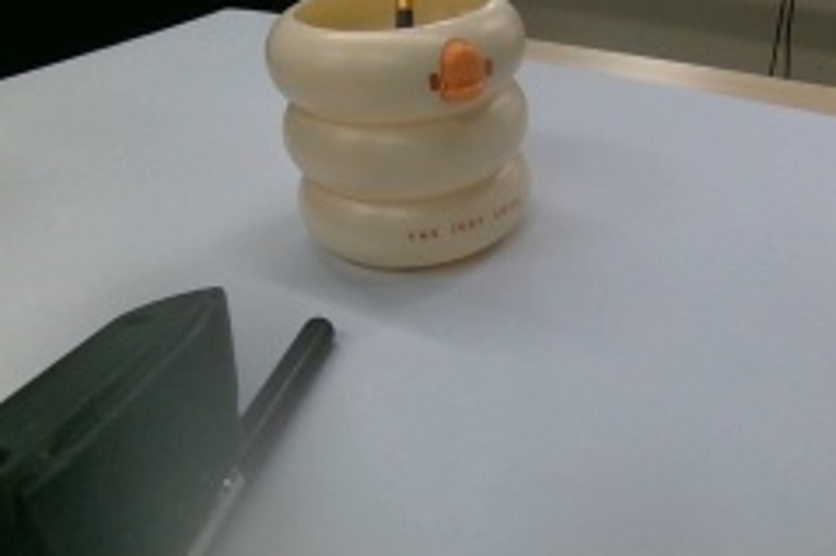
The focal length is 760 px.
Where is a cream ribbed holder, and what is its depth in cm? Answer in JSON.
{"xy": [407, 106], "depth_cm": 27.2}
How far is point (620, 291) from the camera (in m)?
0.30
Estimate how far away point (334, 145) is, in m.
0.29
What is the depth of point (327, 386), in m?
0.26
